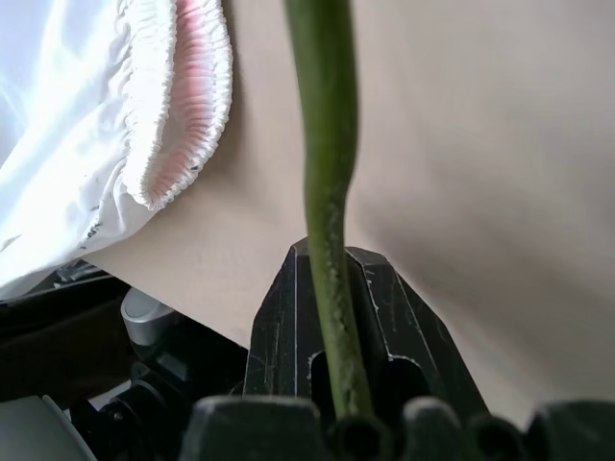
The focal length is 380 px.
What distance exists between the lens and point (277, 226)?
14.1cm

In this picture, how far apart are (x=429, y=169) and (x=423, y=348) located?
58 mm

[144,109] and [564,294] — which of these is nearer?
[564,294]

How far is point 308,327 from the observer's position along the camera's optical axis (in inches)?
2.52

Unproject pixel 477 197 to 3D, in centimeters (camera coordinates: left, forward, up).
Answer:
(-4.6, 10.0, 0.9)

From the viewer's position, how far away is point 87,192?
163 millimetres

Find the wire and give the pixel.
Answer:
(327, 144)

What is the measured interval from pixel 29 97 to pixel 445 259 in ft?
0.785

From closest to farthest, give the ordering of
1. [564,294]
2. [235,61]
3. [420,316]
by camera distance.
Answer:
[420,316] < [564,294] < [235,61]

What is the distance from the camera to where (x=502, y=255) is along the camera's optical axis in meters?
0.100

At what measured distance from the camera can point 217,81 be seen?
134 mm

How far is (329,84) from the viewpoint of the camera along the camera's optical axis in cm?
9.0

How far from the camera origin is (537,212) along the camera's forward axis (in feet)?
0.305

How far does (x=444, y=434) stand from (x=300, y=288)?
0.107 feet

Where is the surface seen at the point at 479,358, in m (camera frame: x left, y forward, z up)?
(-0.051, 0.110, -0.038)

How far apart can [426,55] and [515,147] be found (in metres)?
0.033

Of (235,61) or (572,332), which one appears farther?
(235,61)

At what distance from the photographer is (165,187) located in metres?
0.146
